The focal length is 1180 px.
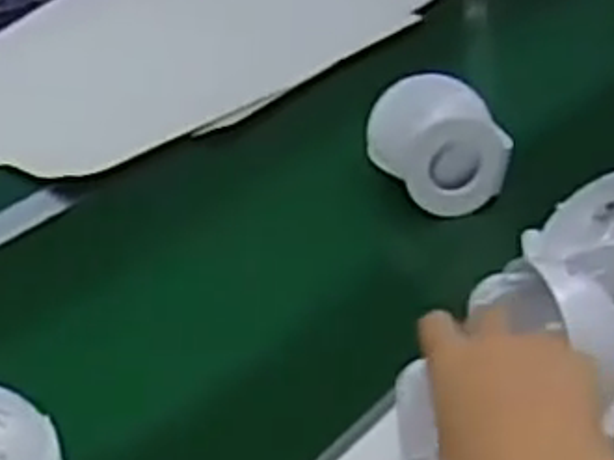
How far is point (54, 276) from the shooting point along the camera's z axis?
1.000m

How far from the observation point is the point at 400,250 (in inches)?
41.37

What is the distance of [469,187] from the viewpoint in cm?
97.4

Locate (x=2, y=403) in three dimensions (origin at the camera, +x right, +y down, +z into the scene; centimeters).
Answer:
(-16.9, 9.6, 68.5)

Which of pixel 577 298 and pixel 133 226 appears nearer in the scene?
pixel 577 298

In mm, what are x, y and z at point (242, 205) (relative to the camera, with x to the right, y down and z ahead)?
(-57, -22, 1078)

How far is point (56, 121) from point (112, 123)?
5.7cm

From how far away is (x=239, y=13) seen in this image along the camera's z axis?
1.377 meters

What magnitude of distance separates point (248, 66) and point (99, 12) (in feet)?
0.667

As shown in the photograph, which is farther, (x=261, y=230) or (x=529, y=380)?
(x=261, y=230)

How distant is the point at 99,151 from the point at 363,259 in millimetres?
369

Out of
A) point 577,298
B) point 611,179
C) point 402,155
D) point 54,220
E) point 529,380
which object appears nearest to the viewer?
point 529,380

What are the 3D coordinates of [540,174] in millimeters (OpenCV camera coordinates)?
(231, -55, 1150)

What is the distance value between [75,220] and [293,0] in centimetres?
45.4

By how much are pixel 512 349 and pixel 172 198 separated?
0.568 m

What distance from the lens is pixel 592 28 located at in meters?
1.355

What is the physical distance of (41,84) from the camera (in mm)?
1315

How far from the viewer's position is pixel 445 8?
4.947 feet

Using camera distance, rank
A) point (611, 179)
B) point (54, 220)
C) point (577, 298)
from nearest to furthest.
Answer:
1. point (577, 298)
2. point (611, 179)
3. point (54, 220)

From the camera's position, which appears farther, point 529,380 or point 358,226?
point 358,226

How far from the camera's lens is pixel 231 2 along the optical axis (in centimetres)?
139.3

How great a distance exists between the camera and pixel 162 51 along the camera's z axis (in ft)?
4.425

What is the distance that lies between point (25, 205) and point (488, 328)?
0.603 m
